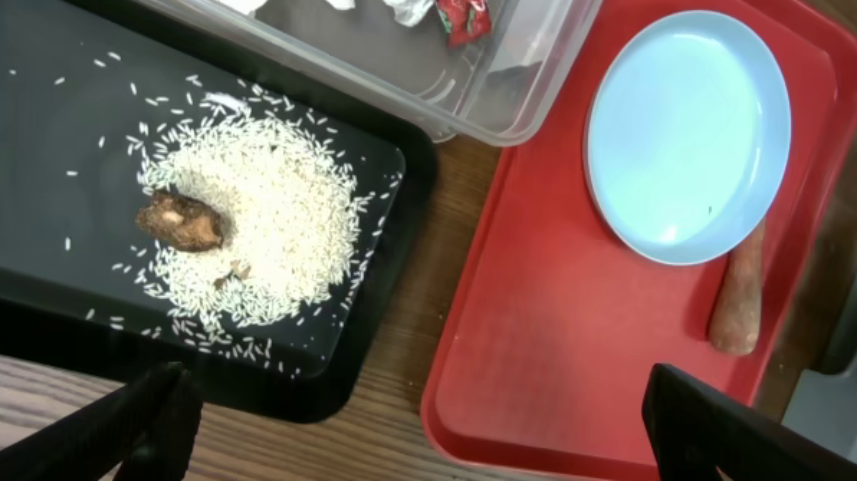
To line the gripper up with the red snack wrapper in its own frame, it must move 6.9 centimetres up.
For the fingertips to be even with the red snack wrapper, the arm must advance 22.3 centimetres.
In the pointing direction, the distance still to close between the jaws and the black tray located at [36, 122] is 17.5 centimetres.
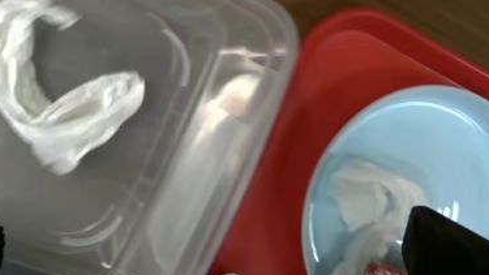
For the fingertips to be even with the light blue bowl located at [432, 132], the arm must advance 18.0 centimetres.
